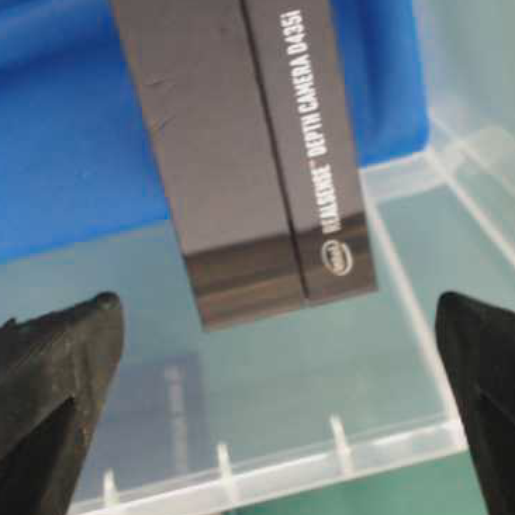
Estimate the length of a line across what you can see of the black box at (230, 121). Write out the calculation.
True size ≈ 5.1 cm
Edge pixels: (149, 141), (343, 94)
Apparent size = √((343 - 149)² + (141 - 94)²) = 200 px
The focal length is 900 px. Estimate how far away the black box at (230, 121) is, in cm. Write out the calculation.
Distance = focal length × true size / apparent size = 900 × 5.1 / 200 = 22.9 cm
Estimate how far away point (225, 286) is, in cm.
25.1
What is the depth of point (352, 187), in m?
0.242
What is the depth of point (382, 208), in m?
0.320
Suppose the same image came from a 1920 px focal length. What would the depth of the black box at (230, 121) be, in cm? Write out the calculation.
Distance = focal length × true size / apparent size = 1920 × 5.1 / 200 = 49.0 cm
